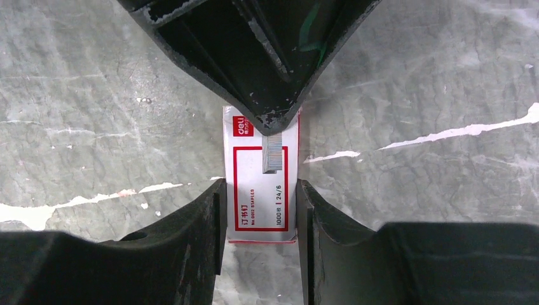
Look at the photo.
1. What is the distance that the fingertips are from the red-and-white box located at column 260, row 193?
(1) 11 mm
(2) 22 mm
1
